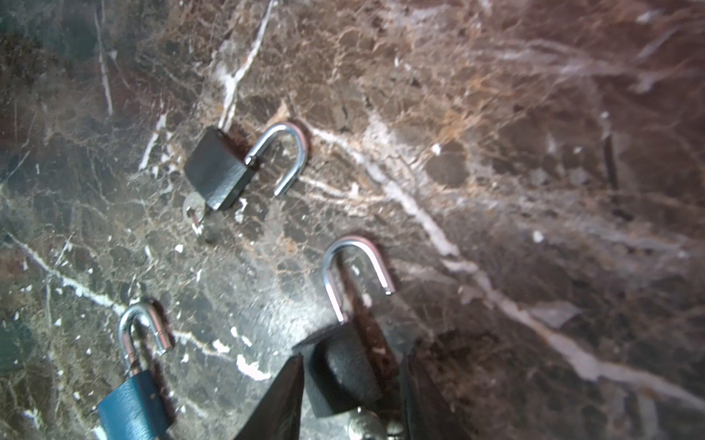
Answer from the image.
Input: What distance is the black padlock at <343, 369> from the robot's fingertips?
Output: 0.2 cm
